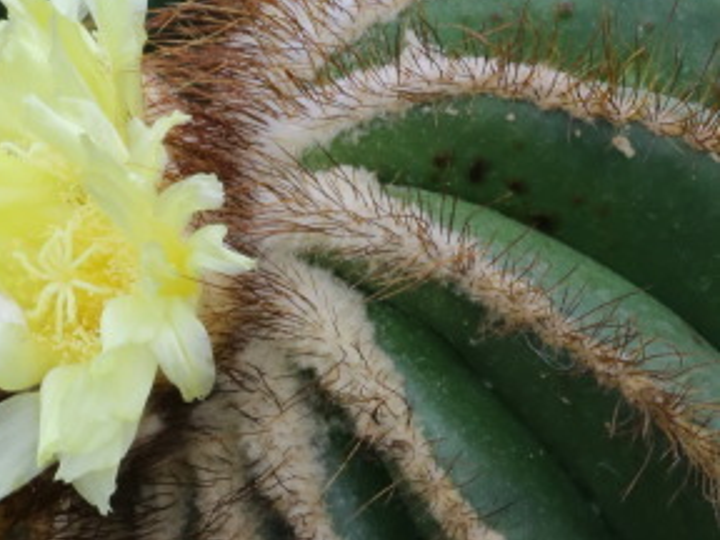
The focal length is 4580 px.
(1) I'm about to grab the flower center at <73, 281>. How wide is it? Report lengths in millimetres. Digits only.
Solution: 17
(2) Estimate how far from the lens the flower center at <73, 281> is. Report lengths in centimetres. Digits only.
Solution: 49.6
